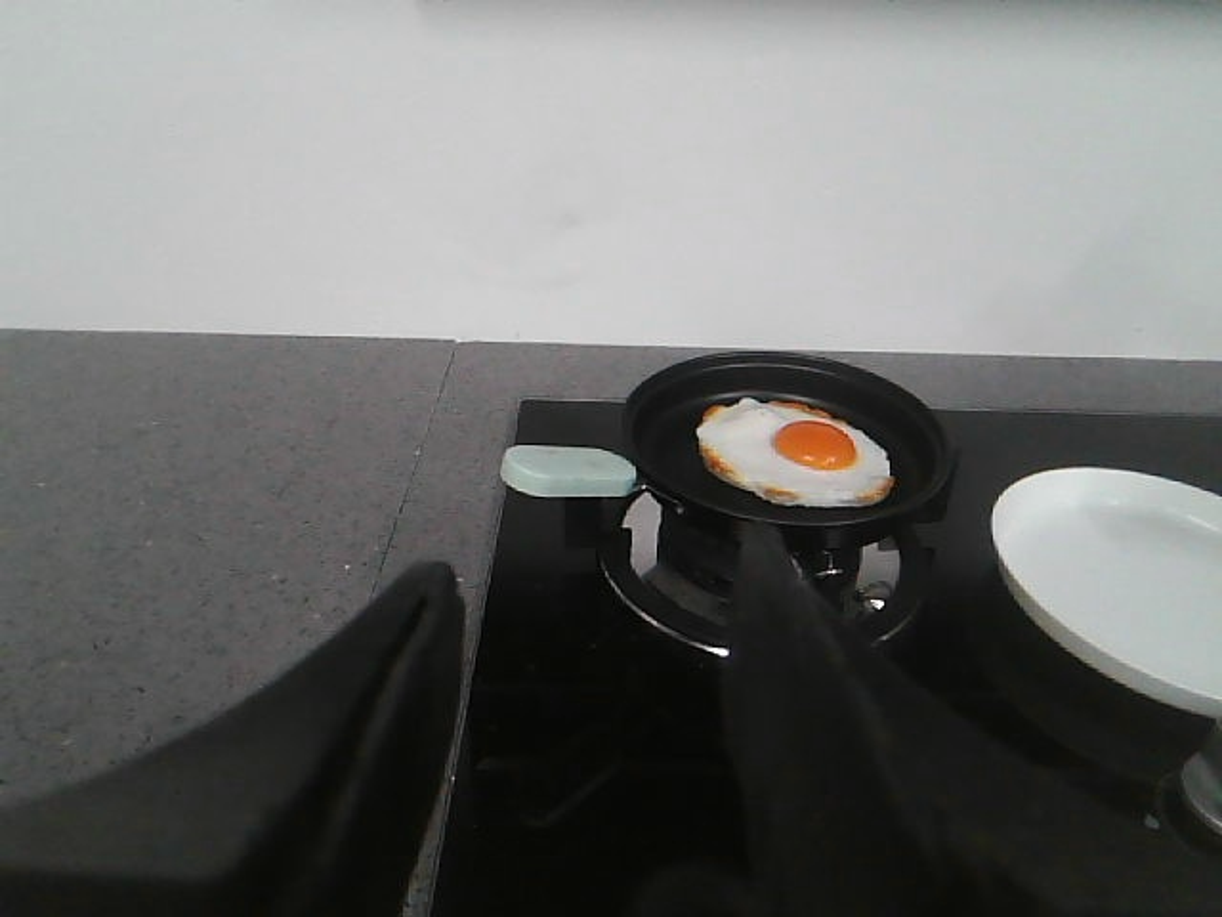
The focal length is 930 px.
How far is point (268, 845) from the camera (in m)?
0.06
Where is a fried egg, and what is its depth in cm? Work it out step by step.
Location: (783, 449)
Endpoints: (700, 445), (888, 463)
Size in the image = sqrt((888 - 700)^2 + (463 - 445)^2) = 189 px
Real size ≈ 9.5 cm
Depth = focal length * real size / size in the image = 930 * 9.5 / 189 = 46.7 cm
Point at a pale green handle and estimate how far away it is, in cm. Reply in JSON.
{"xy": [531, 469], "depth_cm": 39.2}
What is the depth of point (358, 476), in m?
0.59
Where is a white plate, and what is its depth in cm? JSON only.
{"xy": [1110, 554], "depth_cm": 52.7}
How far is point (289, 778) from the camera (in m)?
0.07
